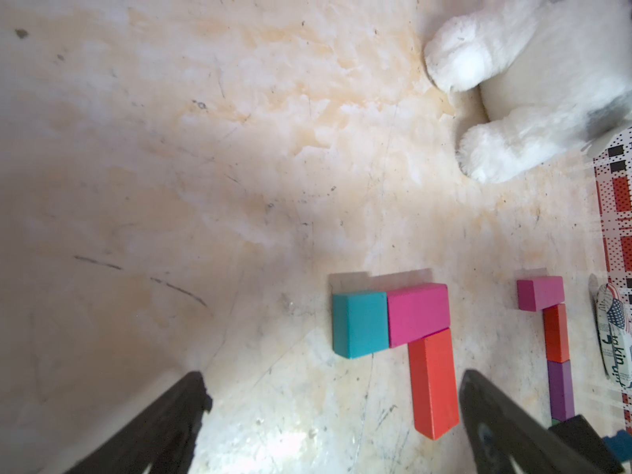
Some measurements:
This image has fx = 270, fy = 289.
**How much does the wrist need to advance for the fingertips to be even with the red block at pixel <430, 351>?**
5.9 cm.

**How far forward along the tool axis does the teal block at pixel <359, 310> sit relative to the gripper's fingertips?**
4.7 cm.

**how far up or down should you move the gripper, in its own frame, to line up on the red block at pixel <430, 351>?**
5.2 cm down.

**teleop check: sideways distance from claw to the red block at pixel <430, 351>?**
6.5 cm right.

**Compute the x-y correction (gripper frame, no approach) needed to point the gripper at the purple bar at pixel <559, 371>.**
25.9 cm right and 17.5 cm down.

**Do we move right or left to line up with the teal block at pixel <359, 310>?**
Right.

